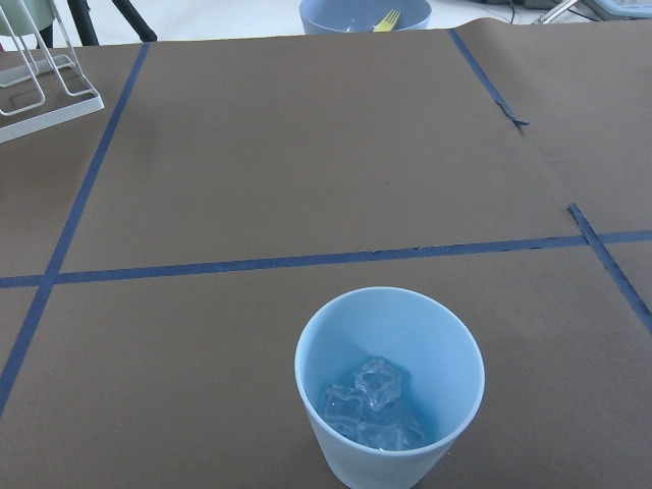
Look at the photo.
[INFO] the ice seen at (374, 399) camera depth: 0.249 meters
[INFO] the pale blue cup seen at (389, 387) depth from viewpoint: 0.250 meters
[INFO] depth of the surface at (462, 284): 0.331 meters
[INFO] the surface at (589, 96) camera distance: 0.508 meters
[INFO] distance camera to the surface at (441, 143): 0.451 meters
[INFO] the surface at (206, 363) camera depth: 0.292 meters
